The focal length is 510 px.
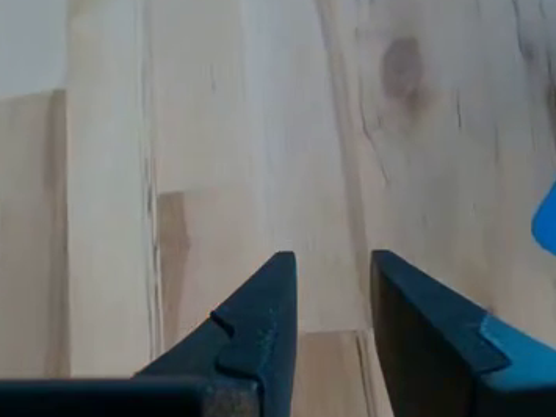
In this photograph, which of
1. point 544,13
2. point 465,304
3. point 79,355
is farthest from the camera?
point 79,355

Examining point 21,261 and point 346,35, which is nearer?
point 346,35

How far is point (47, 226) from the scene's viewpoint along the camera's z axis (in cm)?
23.5

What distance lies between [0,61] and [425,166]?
21.2 cm

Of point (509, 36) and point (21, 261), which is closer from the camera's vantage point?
point (509, 36)

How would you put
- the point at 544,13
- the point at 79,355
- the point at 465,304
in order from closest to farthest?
the point at 465,304 → the point at 544,13 → the point at 79,355

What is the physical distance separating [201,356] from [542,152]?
17.5cm

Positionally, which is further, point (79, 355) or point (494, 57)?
point (79, 355)

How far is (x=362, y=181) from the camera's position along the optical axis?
206mm

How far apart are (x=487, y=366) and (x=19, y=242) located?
22.8 centimetres

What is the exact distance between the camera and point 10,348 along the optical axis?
0.760ft

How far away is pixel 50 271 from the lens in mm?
232

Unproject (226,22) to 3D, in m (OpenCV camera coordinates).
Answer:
(-0.023, -0.085, 0.228)

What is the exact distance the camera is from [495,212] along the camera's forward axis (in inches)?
7.61

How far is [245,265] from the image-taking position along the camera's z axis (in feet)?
0.698

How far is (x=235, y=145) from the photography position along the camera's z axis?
22.0cm

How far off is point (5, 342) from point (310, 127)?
0.548 ft

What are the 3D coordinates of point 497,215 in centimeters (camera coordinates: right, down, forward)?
(8.4, 0.3, 19.3)

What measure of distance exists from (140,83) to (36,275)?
99 millimetres

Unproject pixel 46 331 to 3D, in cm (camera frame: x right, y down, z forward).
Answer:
(-10.3, 5.4, 22.9)

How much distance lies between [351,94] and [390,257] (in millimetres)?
124

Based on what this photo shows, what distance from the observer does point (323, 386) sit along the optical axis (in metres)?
0.200

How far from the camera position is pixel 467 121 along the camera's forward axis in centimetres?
19.9
